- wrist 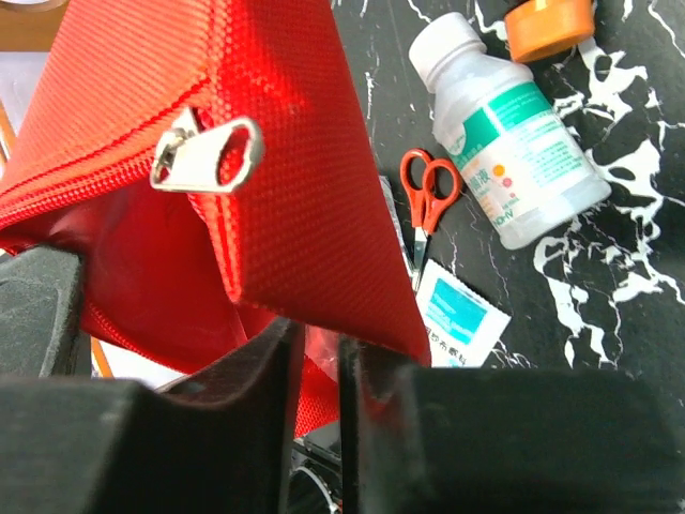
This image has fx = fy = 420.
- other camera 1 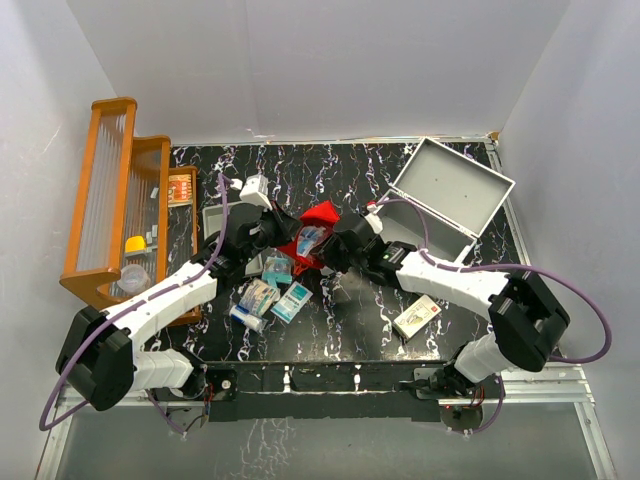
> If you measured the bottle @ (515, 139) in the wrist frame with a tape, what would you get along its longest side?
about 9.9 cm
